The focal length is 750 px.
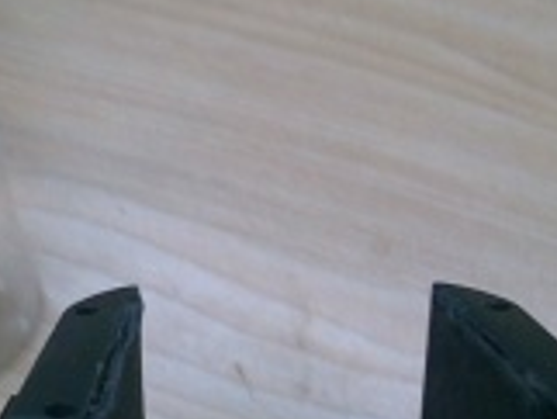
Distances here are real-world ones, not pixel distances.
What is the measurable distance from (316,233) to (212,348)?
4.5 centimetres

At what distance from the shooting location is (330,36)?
0.257 m

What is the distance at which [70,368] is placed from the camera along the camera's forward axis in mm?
73

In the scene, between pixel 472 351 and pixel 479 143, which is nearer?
pixel 472 351

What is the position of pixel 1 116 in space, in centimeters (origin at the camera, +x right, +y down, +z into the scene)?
(-8.6, -2.9, 23.2)

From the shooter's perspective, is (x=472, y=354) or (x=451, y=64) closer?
(x=472, y=354)

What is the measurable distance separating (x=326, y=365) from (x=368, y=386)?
0.011m

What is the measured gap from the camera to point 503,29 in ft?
0.859

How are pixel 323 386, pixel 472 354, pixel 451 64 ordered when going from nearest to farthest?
pixel 472 354 → pixel 323 386 → pixel 451 64

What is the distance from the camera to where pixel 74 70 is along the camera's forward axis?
0.244 meters

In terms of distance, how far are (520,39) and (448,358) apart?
0.191 m

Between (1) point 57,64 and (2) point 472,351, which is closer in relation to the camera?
(2) point 472,351

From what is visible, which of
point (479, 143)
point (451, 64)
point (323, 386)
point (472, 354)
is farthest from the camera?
point (451, 64)

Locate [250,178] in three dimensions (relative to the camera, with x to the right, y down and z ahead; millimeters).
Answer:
(-8, -9, 220)

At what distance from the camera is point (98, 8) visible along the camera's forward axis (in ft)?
0.863

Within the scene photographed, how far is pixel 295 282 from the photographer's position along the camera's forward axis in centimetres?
20.0

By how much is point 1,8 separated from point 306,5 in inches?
4.13

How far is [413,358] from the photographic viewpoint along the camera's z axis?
0.618ft

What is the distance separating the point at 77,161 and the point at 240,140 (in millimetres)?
49

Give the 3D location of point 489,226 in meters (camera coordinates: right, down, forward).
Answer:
(0.058, 0.005, 0.213)

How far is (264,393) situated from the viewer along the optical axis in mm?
181

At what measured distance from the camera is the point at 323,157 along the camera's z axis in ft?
0.741

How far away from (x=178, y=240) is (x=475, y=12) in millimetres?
133
